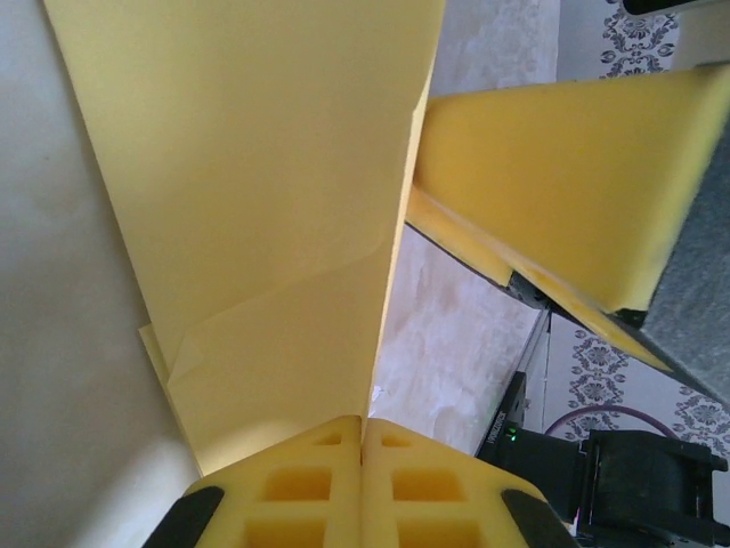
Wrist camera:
Prompt: Work out how far the point at (87, 442) is from the camera's viewpoint. (in inches)
Response: 3.1 inches

Prompt: How far off is the point at (258, 191) from whoever took this picture in inches?
Response: 3.0 inches

Prompt: Work out how far the point at (90, 262) is from the camera's viewpoint. (in inches)
Response: 3.0 inches

Prompt: What's the range from the camera to the point at (441, 457) in inches?
Response: 2.9 inches

Prompt: Tell me how far into the scene the point at (19, 145) sits, measured from the camera. (in inches)
Response: 2.6 inches

Prompt: Give me the depth of the point at (202, 83). (in inches)
Response: 2.7 inches

Prompt: How far back from the lens is the point at (371, 202) in inches?
Response: 2.9 inches

